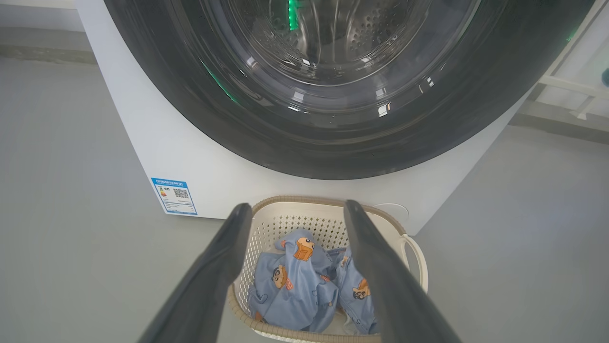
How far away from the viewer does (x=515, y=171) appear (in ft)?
2.729

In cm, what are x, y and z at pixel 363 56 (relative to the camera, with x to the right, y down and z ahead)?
(8.2, -15.2, 32.1)

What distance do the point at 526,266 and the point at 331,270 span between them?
511mm

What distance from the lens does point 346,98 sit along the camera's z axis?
335 millimetres

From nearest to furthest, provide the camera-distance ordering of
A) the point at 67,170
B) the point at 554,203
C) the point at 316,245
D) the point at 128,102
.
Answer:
the point at 128,102, the point at 316,245, the point at 67,170, the point at 554,203

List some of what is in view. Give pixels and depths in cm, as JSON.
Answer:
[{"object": "blue label", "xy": [174, 195], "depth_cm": 45.6}, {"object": "basket", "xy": [414, 247], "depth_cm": 37.4}, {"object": "washing machine", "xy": [142, 133], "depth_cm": 35.9}, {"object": "door", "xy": [333, 148], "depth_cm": 33.2}]

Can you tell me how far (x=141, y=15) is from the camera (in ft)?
0.760

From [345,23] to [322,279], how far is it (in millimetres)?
367

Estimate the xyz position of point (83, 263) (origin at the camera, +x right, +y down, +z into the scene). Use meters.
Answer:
(-0.414, 0.181, 0.423)

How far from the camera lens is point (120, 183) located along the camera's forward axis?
569 mm

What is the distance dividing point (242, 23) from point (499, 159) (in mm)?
1024

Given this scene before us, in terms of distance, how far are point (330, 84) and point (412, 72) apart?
0.110 meters

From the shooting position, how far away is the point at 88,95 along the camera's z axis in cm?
84.3

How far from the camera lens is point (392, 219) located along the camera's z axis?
0.424 meters

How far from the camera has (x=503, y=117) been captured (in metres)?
0.329

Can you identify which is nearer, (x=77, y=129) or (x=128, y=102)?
(x=128, y=102)

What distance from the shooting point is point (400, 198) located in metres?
0.457

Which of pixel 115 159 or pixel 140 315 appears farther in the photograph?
pixel 115 159
